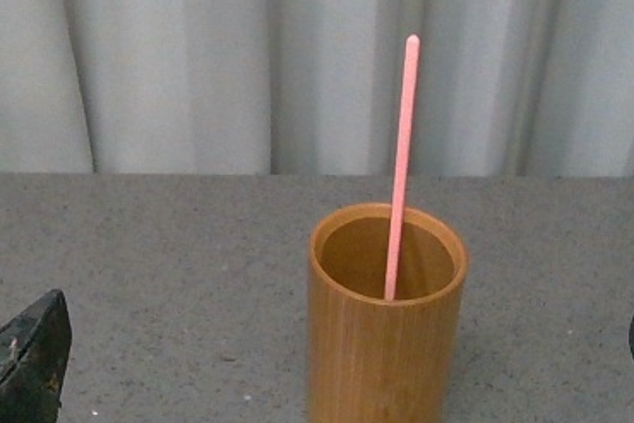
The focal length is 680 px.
Q: How far is the salmon-pink chopstick @ (401,146) from the end effector fingertips?
[A] 29 cm
[B] 15 cm
A: [A] 29 cm
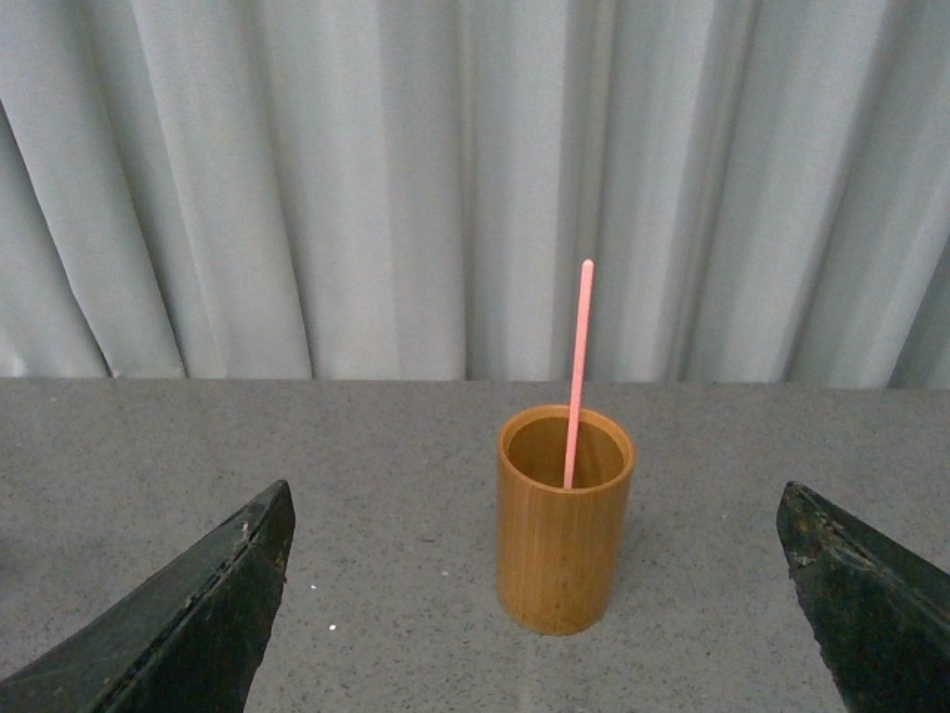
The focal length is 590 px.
Q: How far is the salmon-pink chopstick @ (572,441) from the end effector fingertips?
[A] 101 cm
[B] 54 cm
[C] 15 cm
[D] 28 cm
A: [D] 28 cm
